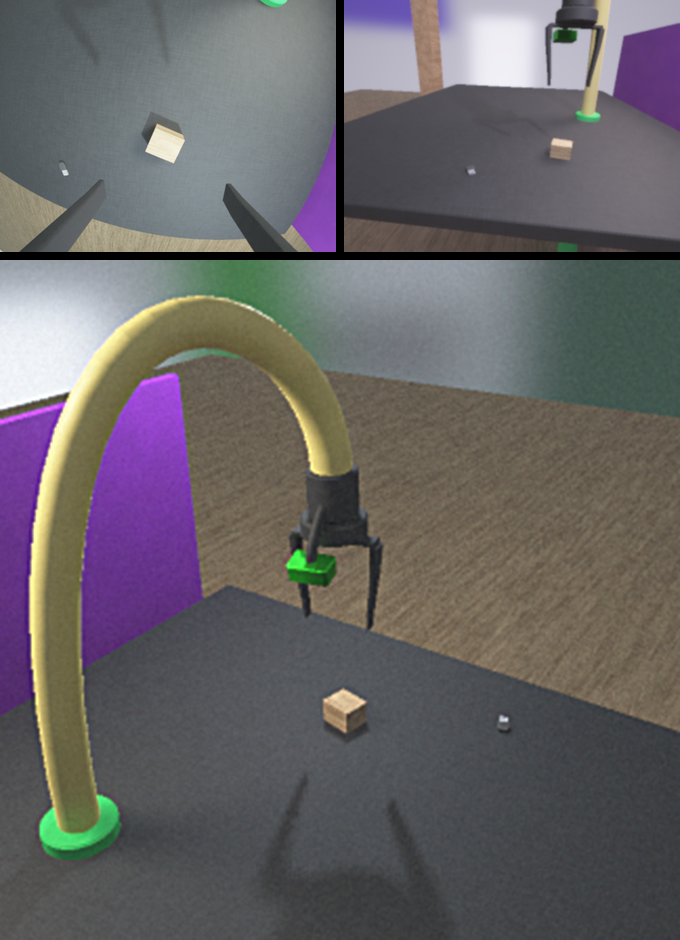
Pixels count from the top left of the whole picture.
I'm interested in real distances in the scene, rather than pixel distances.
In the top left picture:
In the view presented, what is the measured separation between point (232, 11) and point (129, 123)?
27.4cm

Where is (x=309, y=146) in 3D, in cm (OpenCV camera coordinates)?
(32.8, 4.8, 27.4)

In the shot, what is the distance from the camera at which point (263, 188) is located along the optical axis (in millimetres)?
292

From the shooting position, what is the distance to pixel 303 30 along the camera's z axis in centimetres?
22.3

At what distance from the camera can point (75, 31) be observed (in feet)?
0.763

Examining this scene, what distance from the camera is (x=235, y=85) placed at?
25.2 cm

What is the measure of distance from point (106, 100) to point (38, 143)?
0.198 m

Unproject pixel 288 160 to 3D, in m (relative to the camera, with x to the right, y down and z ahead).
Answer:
(0.260, 0.074, 0.279)

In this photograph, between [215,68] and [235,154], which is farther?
[235,154]

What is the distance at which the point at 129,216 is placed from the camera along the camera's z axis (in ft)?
1.003

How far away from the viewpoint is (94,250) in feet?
4.157

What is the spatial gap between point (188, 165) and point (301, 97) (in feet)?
0.902

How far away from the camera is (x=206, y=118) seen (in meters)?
0.264

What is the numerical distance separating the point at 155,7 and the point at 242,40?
161mm

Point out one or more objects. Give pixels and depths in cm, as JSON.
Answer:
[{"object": "block", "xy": [165, 143], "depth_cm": 23.7}, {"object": "USB stick", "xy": [63, 168], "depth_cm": 27.7}]

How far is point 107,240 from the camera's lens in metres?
1.216
